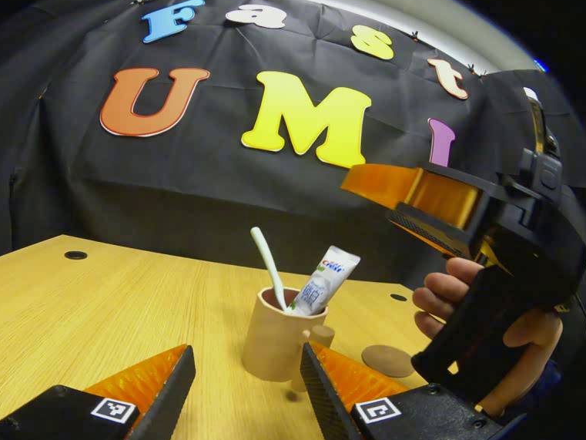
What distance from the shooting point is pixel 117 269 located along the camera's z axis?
1.218 feet

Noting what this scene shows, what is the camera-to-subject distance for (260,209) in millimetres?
597

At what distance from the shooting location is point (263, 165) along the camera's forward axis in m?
0.59

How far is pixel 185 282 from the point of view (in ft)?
1.35

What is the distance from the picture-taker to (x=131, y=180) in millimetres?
507

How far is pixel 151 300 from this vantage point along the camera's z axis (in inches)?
11.96

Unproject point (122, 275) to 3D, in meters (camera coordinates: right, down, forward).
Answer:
(-0.303, 0.108, 0.354)

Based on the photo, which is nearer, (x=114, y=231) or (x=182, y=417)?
(x=182, y=417)

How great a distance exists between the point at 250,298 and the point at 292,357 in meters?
0.23

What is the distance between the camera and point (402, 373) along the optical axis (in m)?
0.24

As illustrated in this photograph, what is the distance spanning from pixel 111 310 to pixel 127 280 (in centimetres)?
11.8

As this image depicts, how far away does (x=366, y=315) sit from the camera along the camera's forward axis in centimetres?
44.7

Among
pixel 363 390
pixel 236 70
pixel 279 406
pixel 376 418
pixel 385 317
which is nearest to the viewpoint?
pixel 376 418

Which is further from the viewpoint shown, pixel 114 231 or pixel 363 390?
pixel 114 231

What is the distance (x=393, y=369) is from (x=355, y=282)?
17.52 inches

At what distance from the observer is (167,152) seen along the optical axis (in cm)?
53.3

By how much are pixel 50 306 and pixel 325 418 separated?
0.33m

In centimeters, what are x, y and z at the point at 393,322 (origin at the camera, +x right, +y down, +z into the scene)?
(21.6, 22.6, 43.5)

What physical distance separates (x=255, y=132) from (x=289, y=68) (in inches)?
10.85

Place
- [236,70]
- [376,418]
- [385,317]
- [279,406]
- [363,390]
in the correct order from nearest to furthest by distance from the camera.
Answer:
[376,418] < [363,390] < [279,406] < [385,317] < [236,70]

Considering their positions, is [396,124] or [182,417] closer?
[182,417]

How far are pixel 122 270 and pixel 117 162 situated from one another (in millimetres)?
329

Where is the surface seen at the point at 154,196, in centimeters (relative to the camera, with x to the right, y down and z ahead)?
(-33.1, -7.2, 52.7)
